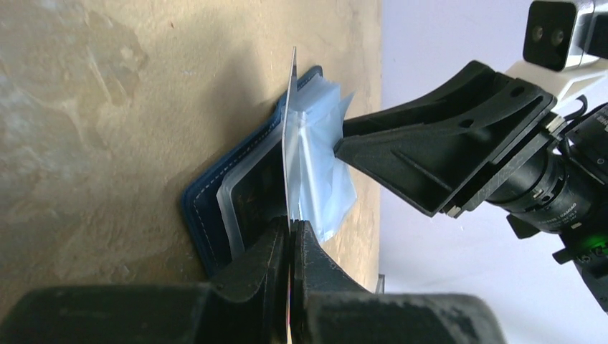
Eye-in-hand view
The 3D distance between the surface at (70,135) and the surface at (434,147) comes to 185 millimetres.
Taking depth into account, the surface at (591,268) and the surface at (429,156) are 167 millimetres apart.
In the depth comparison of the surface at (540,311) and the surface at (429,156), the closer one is the surface at (429,156).
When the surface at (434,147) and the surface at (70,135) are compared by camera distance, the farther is the surface at (434,147).
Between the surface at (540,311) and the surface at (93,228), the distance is 846 millimetres.
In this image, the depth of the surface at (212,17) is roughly 115 millimetres.
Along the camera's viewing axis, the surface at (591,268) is 235 millimetres out.
